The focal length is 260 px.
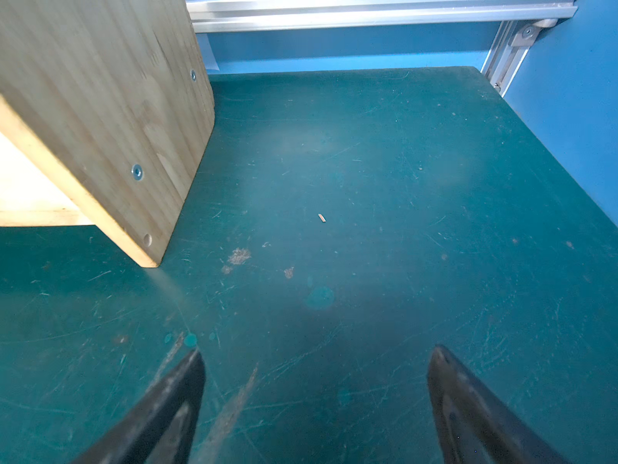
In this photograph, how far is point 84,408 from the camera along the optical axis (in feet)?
0.49

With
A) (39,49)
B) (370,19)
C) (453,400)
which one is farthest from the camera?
(370,19)

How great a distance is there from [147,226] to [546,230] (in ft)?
1.00

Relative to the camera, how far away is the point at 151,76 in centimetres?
18.1

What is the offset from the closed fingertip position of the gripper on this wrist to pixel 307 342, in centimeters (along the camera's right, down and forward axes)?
(0.0, 2.0, 6.9)

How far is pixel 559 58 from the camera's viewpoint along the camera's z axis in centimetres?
30.1

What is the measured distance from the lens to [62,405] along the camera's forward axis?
5.99 inches

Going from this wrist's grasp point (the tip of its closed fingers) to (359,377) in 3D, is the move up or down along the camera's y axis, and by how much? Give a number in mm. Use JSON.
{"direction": "down", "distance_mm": 34}

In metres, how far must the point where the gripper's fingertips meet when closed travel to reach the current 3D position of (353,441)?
0.07

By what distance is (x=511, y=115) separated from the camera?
29.4 centimetres

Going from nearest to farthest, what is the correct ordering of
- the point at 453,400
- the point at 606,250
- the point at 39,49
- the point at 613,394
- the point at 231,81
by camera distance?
the point at 453,400 → the point at 39,49 → the point at 613,394 → the point at 606,250 → the point at 231,81

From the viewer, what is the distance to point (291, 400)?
0.494ft

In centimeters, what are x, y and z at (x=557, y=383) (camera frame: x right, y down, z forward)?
(14.0, 8.0, 15.1)

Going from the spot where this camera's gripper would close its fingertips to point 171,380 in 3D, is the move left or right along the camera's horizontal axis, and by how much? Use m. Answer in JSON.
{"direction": "left", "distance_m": 0.039}

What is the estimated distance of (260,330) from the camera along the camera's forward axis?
17.1 centimetres

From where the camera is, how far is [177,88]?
21.3 cm

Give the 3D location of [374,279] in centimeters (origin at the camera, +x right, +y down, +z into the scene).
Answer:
(4.7, 3.1, 18.8)

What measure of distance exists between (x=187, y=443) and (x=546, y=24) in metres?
0.49

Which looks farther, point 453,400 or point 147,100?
point 147,100

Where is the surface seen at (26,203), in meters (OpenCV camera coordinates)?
(-0.210, -0.020, 0.193)

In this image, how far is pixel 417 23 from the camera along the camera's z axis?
0.29 m

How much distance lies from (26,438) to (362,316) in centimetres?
19.2

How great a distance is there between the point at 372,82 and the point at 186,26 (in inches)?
9.09

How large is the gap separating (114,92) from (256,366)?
175 millimetres

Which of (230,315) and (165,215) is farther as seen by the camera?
(165,215)

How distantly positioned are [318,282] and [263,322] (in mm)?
45

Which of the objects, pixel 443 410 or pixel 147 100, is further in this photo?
pixel 147 100
